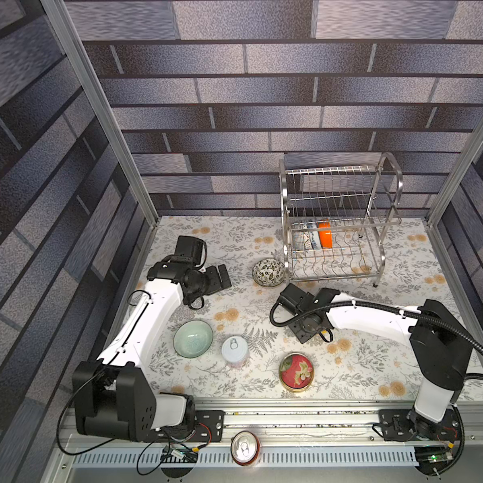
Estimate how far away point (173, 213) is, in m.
1.256
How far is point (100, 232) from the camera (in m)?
0.911
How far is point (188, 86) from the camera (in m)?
0.865
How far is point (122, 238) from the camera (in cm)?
105.0
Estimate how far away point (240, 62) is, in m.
0.825
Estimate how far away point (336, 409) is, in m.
0.794
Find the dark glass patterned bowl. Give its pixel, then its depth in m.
(299, 237), 1.006 m
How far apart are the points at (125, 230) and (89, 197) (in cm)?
23.0
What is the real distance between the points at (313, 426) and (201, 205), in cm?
89.3
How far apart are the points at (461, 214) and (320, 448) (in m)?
0.925
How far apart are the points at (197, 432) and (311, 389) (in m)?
0.316
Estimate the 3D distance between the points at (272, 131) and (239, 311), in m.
0.613
